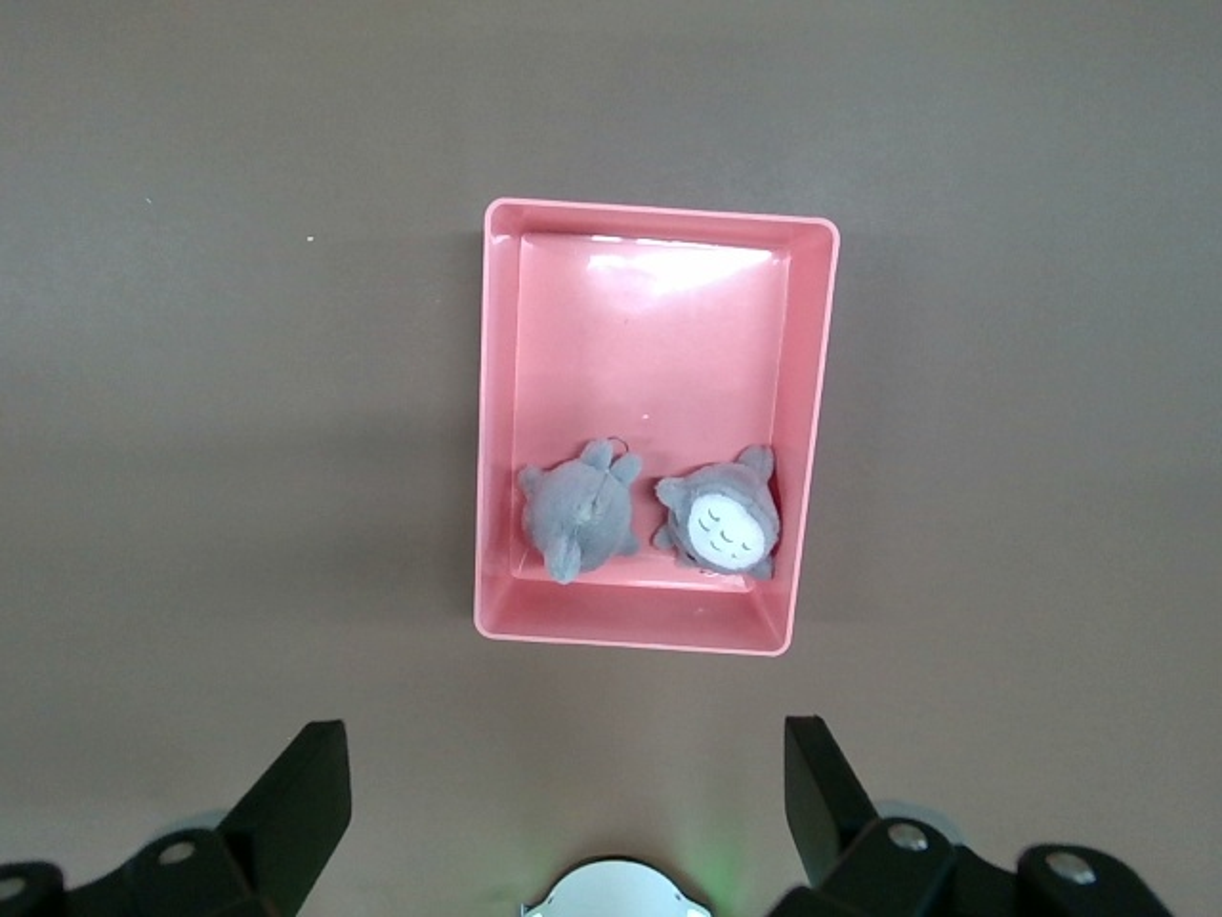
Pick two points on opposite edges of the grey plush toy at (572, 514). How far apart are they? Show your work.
True span ≈ 8.5 cm
Opposite edges: (528, 532), (627, 493)
Apparent span = √((627 - 528)² + (532 - 493)²) = 106 px
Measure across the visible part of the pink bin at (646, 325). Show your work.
True span ≈ 32.2 cm
Opposite edges: (635, 647), (663, 208)
Apparent span = √((663 - 635)² + (647 - 208)²) = 440 px
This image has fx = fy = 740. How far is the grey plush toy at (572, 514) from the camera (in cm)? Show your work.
Depth = focal length · true span / apparent span = 740 · 8.5 / 106 = 59.3 cm
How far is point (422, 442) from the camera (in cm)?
63.0
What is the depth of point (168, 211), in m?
0.591
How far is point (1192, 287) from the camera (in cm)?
59.0
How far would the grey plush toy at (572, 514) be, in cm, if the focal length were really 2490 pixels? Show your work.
Depth = focal length · true span / apparent span = 2490 · 8.5 / 106 = 199.7 cm
